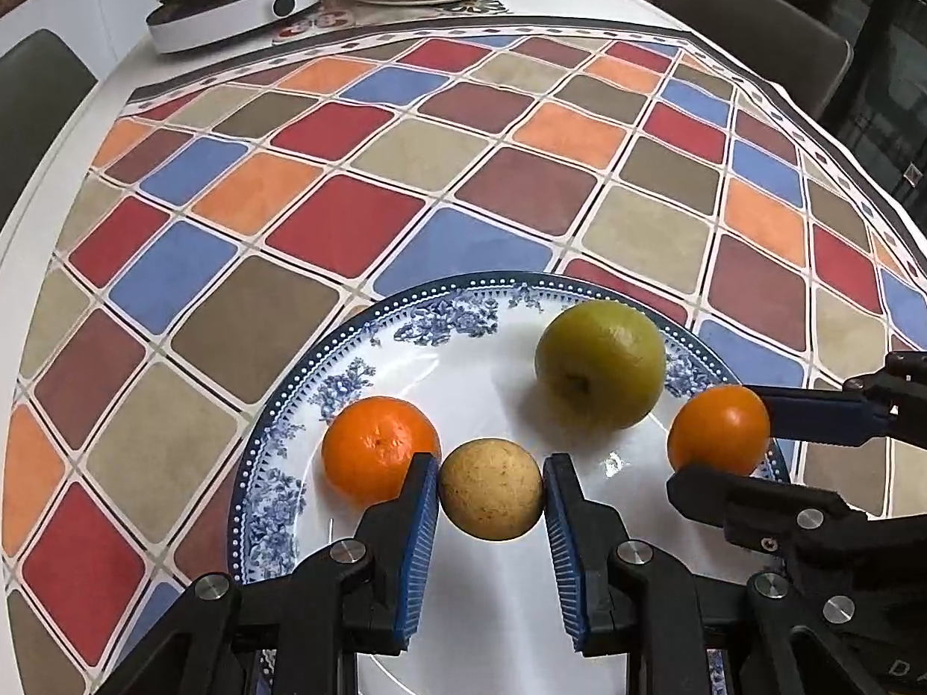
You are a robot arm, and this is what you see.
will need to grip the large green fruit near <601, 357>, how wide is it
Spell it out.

Five centimetres.

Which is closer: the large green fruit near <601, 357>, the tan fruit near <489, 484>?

The tan fruit.

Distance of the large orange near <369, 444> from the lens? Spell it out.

Fourteen centimetres.

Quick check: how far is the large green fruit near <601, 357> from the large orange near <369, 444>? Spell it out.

Eight centimetres.

